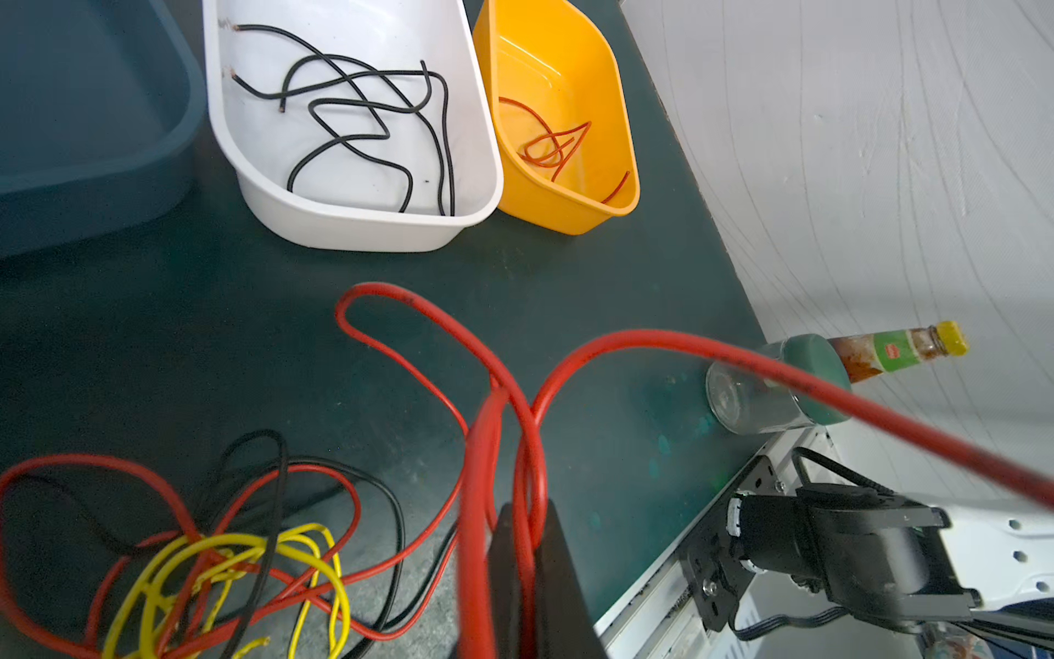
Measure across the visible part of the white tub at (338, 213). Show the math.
Real span ≈ 16.6 cm
Opposite edges: (212, 126), (492, 126)
Span in the image = 492 − 212 = 280 px
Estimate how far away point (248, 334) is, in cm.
21.0
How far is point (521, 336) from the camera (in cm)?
31.3
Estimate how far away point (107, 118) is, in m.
0.20
